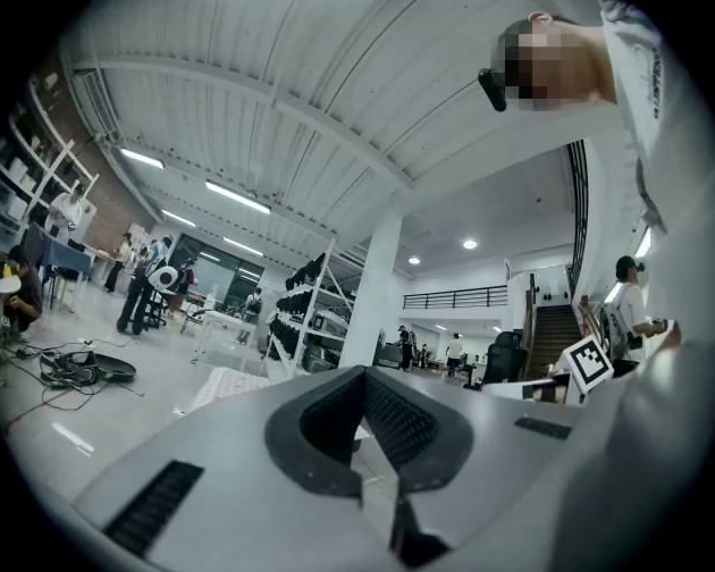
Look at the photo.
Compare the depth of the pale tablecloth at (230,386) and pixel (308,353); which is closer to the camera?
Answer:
the pale tablecloth at (230,386)
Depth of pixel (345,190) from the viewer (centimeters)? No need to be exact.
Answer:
236 cm
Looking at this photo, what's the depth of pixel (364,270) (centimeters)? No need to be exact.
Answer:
203 cm
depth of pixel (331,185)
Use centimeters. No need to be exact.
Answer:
232 cm
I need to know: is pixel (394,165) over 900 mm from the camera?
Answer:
yes
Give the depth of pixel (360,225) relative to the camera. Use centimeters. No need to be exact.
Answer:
311 cm
